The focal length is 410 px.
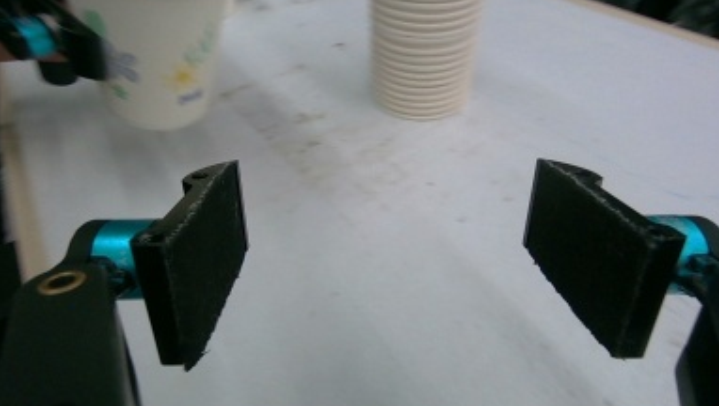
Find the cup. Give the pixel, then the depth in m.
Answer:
(166, 59), 0.179 m

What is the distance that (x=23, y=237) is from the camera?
0.223 m

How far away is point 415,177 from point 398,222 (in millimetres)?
38

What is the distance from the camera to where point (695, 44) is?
0.358m

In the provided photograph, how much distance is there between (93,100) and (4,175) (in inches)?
3.51

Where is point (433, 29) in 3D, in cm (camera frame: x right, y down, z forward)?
(4.4, -10.4, 24.6)

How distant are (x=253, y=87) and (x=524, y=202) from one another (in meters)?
0.221

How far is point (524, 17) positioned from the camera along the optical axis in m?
0.405

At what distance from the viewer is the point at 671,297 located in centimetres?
18.9

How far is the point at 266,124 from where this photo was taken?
29.1cm

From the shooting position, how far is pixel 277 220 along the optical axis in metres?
0.228

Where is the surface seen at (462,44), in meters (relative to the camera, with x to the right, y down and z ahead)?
(0.065, -0.101, 0.260)

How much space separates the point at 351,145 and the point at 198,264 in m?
0.199

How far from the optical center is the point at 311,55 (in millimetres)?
360

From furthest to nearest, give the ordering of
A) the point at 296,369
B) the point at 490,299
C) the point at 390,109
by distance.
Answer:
the point at 390,109
the point at 490,299
the point at 296,369

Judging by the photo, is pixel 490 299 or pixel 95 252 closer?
pixel 95 252

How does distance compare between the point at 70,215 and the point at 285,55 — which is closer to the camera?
the point at 70,215

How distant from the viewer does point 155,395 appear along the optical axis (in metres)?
0.163
